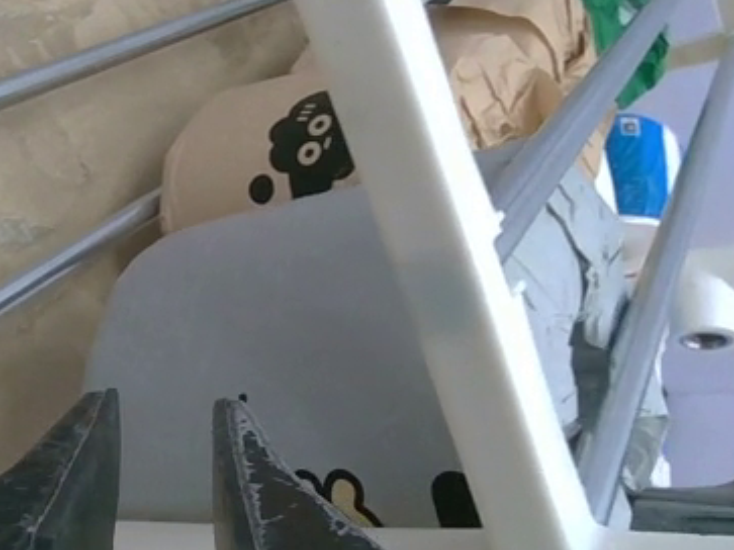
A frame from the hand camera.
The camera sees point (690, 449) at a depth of 107.3 cm.
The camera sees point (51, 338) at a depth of 29.9 cm.
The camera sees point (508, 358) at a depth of 13.5 cm.
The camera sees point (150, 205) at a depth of 34.8 cm.
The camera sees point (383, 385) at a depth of 19.5 cm.
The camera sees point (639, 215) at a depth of 70.5 cm.
